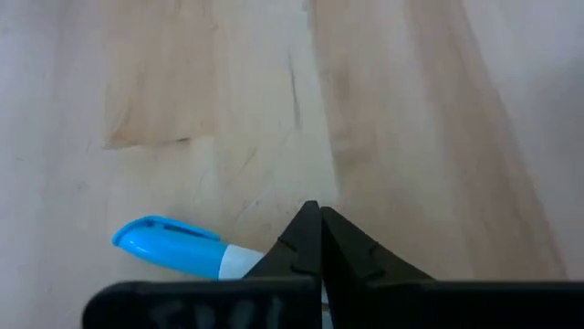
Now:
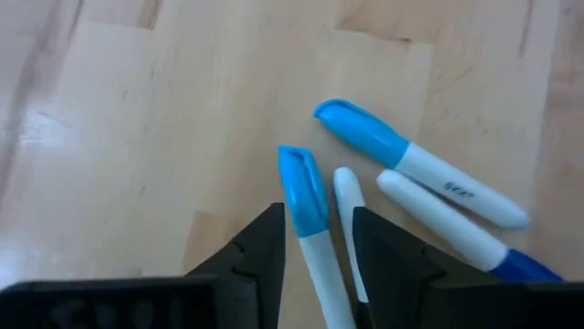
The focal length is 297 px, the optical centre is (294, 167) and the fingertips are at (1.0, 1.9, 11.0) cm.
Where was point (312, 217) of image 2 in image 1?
out of view
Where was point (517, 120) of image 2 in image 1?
[316, 189]
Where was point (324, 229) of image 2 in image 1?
out of view
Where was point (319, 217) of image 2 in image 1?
out of view
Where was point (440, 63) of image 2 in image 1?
[224, 153]
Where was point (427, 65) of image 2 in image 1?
[212, 159]
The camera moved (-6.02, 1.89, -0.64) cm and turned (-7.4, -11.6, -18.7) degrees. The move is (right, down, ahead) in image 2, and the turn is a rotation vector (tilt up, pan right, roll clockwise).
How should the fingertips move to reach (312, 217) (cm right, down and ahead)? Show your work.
Match in image 1: out of view, so can't triangulate
Depth by eye ≈ 11.3 cm
Right of the camera = (x - centre x) · depth / focal length = (312 - 294) · 11.3 / 297 = 0.7 cm
Down from the camera = (y - centre y) · depth / focal length = (217 - 167) · 11.3 / 297 = 1.9 cm
Offset = (right, down, depth) - fingertips = (0.7, 1.9, 11.3) - (1.0, 1.9, 11.0) = (-0.3, 0.0, 0.3) cm
Between the fingers? yes
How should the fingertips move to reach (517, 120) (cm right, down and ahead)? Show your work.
Match in image 1: (316, 189)
Lens distortion: small
Without the rotation = (316, 189) rotated by (7.4, 11.6, 18.7) degrees = (375, 167)
Shift in x = 375 - 517 = -142 px
Pixels from centre = 375 - 294 = 81 px
Depth = (focal length · move right - pixels from centre · move ahead) / shift = (297 · (-6.02) - 81 · (-0.64)) / (-142) = (-1787.94 - (-51.84)) / (-142) = -1736.1 / (-142) = 12.2 cm
Right of the camera ≈ 9.3 cm
Down from the camera ≈ -2.0 cm
Offset = (right, down, depth) - fingertips = (9.3, -2.0, 12.2) - (1.0, 1.9, 11.0) = (8.3, -3.9, 1.2) cm
Between the fingers? no
